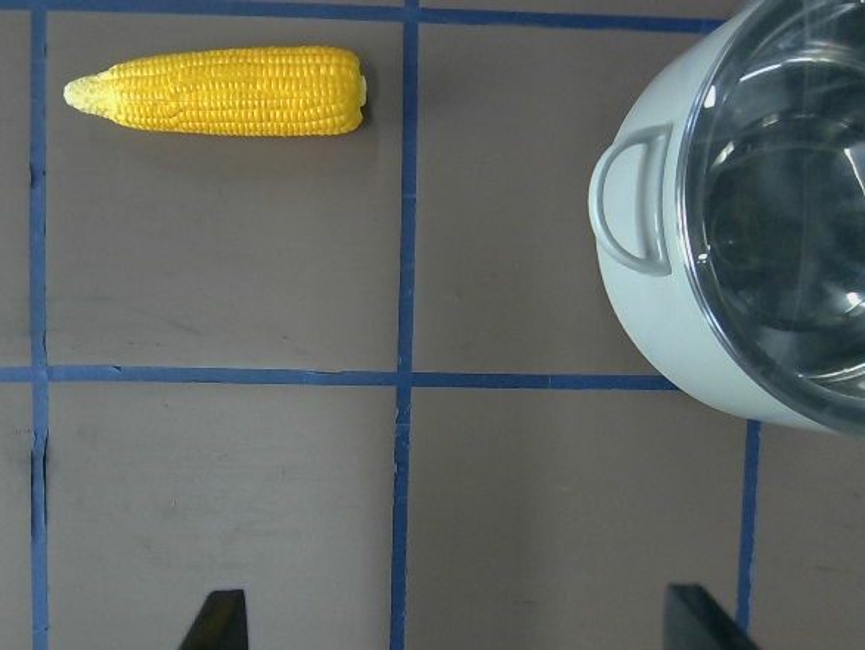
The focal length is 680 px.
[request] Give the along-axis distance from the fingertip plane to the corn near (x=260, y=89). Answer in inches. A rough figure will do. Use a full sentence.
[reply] The corn near (x=260, y=89) lies ahead of the gripper tips, along the gripper axis, by 10 in.
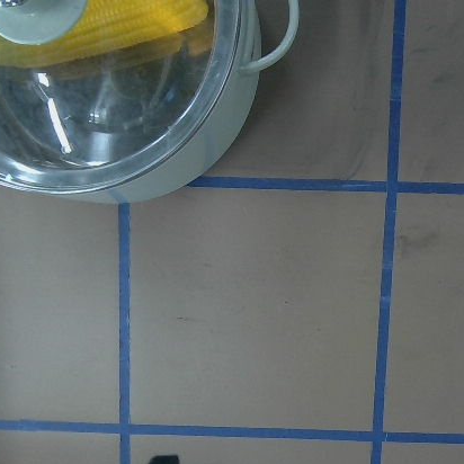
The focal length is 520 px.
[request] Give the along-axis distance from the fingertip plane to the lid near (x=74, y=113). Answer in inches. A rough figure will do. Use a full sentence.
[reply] The lid near (x=74, y=113) lies ahead of the gripper tips, along the gripper axis, by 11 in.
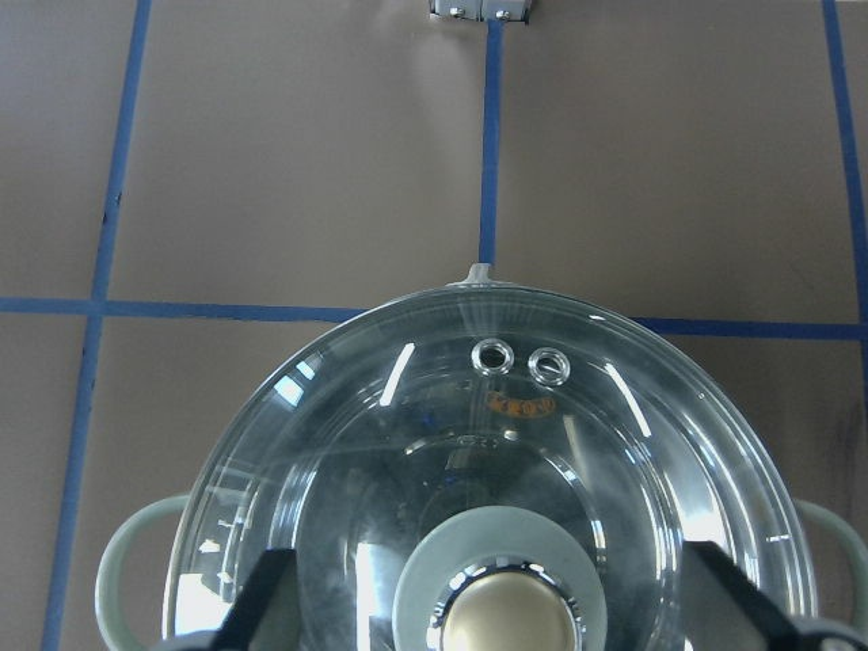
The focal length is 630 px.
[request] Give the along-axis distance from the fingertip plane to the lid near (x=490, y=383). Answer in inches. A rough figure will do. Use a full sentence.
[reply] The lid near (x=490, y=383) lies ahead of the gripper tips, along the gripper axis, by 5 in.
